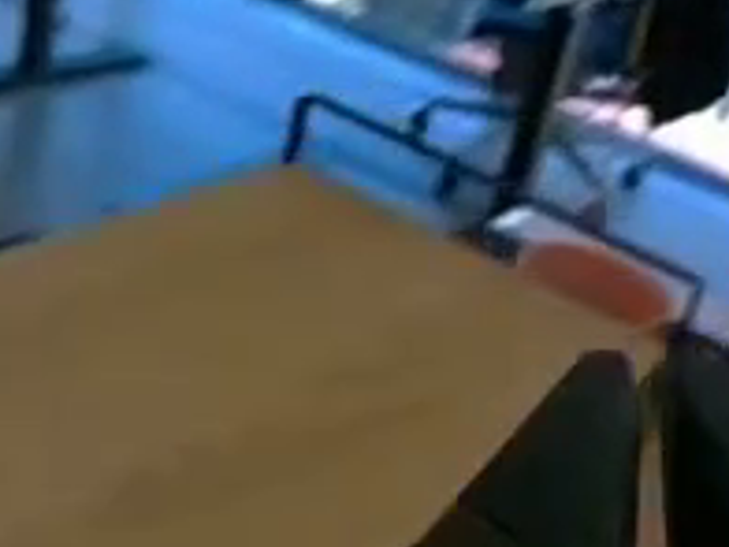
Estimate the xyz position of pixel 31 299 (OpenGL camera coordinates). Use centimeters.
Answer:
(-10.9, -0.8, -42.0)

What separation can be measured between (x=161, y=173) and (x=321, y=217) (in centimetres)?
217.4

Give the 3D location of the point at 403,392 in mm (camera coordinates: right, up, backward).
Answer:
(15, -40, -417)

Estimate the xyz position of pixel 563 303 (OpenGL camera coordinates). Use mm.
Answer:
(85, -12, -503)

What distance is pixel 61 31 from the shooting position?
10.437 feet

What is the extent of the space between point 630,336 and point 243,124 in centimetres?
257.6

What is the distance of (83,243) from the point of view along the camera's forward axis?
18.17 inches

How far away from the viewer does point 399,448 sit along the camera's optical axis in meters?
0.390

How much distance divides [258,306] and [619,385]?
35.7 cm

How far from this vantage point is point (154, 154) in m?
2.724

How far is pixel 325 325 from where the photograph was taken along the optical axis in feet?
1.469

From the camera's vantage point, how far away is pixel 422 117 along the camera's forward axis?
315.3cm

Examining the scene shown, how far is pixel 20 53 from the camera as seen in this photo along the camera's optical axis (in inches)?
118.30

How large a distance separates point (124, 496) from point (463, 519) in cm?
28.1

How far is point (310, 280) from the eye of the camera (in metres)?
0.474

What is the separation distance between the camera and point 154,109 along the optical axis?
9.730 feet
